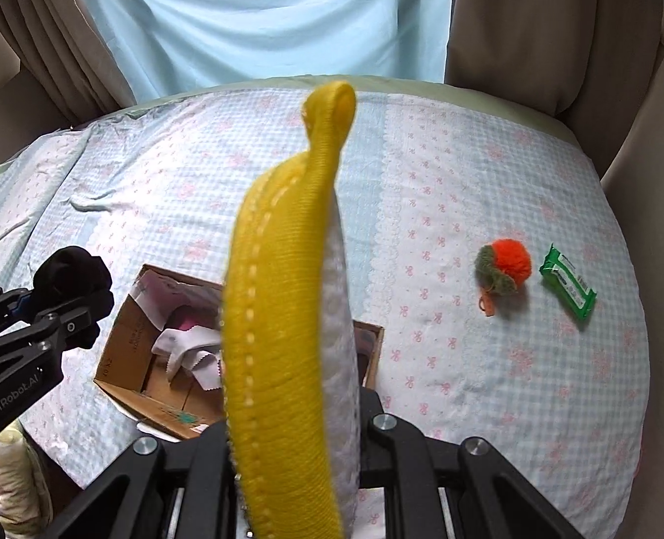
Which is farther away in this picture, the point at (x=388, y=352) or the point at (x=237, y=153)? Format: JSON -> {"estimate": "point at (x=237, y=153)"}
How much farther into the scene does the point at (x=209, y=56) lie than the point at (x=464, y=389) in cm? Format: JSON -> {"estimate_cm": 52.1}
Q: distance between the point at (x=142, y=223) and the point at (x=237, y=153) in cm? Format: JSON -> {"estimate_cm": 24.2}
